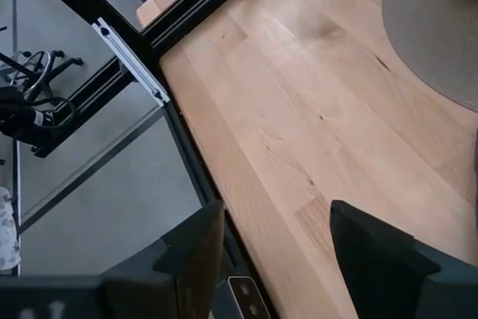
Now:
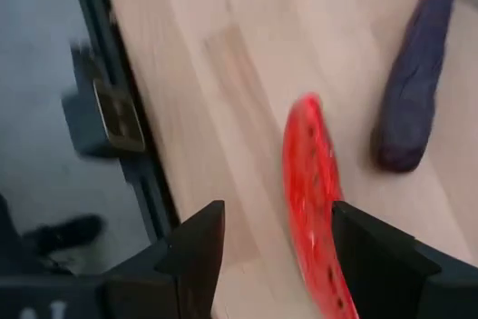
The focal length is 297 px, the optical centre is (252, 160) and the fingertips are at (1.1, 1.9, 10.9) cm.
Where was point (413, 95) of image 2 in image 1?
out of view
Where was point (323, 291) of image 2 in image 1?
out of view
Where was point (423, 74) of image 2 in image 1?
out of view
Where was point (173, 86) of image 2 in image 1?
[281, 256]
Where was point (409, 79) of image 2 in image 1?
out of view
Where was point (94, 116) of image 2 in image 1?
[233, 306]
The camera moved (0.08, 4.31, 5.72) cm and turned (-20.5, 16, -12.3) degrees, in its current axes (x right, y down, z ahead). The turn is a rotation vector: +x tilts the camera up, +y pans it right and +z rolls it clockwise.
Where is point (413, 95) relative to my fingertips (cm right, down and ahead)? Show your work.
In image 1: out of view, so can't triangulate
Depth by eye ≈ 19.0 cm
Right of the camera = (x - centre x) * depth / focal length = (413 - 252) * 19.0 / 297 = 10.3 cm
Down from the camera = (y - centre y) * depth / focal length = (95 - 160) * 19.0 / 297 = -4.2 cm
Offset = (right, down, depth) - fingertips = (10.3, -4.2, 19.0) - (1.1, 1.9, 10.9) = (9.2, -6.1, 8.1) cm
Would the fingertips close on that exact spot? no
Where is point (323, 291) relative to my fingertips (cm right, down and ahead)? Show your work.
In image 1: out of view, so can't triangulate
Depth by eye ≈ 17.7 cm
Right of the camera = (x - centre x) * depth / focal length = (323 - 252) * 17.7 / 297 = 4.2 cm
Down from the camera = (y - centre y) * depth / focal length = (291 - 160) * 17.7 / 297 = 7.8 cm
Offset = (right, down, depth) - fingertips = (4.2, 7.8, 17.7) - (1.1, 1.9, 10.9) = (3.1, 5.9, 6.8) cm
Would the fingertips close on that exact spot? no
